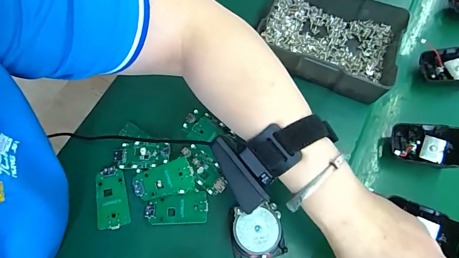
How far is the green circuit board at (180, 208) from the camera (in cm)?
32.3
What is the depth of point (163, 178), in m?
0.326
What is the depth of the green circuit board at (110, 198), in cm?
33.1
